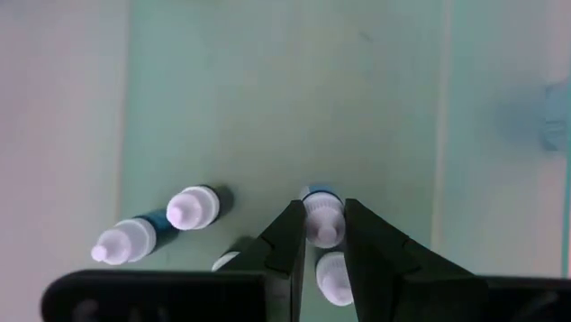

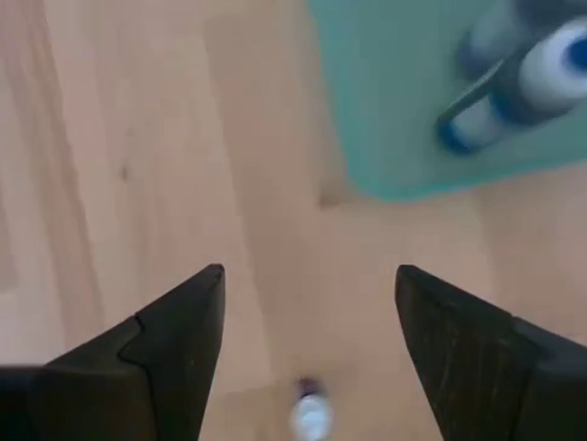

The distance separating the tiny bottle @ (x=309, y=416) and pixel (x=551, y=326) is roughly 15.6 centimeters.
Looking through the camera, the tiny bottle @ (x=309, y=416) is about 20.6 centimeters away.
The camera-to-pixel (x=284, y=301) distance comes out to 24.0 centimeters.
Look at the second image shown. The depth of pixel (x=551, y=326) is 24.4 centimeters.
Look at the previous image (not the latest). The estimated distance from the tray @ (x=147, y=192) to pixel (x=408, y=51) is 15.8 centimeters.
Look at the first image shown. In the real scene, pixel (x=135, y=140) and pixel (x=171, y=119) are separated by 2.3 centimeters, point to point.
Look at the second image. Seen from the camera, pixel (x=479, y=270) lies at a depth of 24.3 centimeters.
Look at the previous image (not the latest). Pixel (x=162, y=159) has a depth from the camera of 15.7 centimeters.
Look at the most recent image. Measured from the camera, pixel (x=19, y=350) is 23.4 centimeters away.
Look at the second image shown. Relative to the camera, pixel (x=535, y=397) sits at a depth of 6.1 centimeters.
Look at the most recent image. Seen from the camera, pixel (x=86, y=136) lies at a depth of 23.9 centimeters.
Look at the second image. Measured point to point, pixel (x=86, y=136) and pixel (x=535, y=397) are 25.5 centimeters apart.
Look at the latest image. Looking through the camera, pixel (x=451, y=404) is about 8.4 centimeters away.
